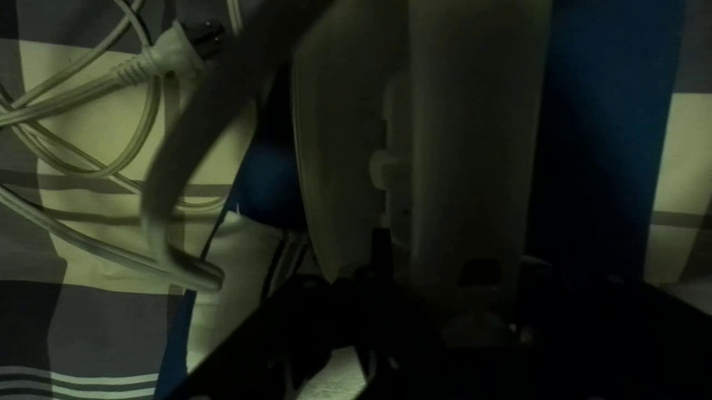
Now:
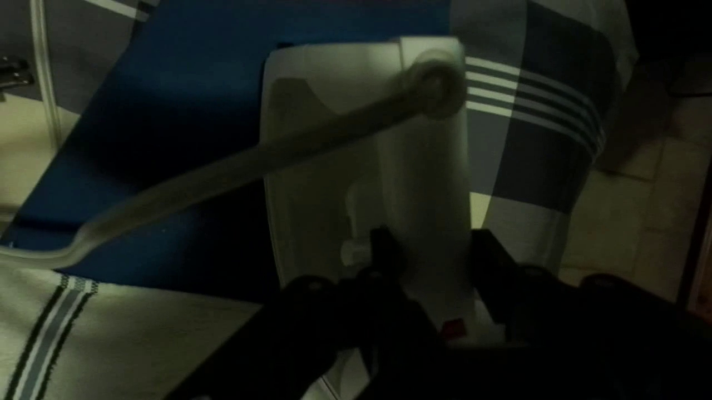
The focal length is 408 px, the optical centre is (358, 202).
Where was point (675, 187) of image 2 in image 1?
out of view
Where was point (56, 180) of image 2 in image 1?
[263, 137]
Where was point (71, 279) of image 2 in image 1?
[290, 233]
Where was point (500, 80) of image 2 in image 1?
out of view
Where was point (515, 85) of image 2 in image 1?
out of view
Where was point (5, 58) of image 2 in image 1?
[200, 18]
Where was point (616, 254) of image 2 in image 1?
out of view
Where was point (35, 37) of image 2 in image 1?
out of view
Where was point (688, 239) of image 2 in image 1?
out of view
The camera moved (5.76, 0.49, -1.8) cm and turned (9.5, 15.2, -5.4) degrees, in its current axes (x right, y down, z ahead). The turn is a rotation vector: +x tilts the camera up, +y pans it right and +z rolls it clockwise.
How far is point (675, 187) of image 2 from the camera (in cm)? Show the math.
In image 1: out of view, so can't triangulate
Depth: about 133.4 cm
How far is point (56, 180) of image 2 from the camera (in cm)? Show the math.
In image 1: (263, 137)
Lens distortion: small
With the camera's turn undone = (263, 137) rotated by (-9.5, -15.2, 5.4) degrees = (145, 188)
Shift in x = 145 - 56 = 89 px
Pixels from centre = 145 - 358 = -213 px
Depth = (focal length * move right - pixels from centre * move ahead) / shift = (408 * 5.76 - (-213) * (-1.8)) / 89 = (2350.08 - 383.4) / 89 = 1966.68 / 89 = 22.1 cm
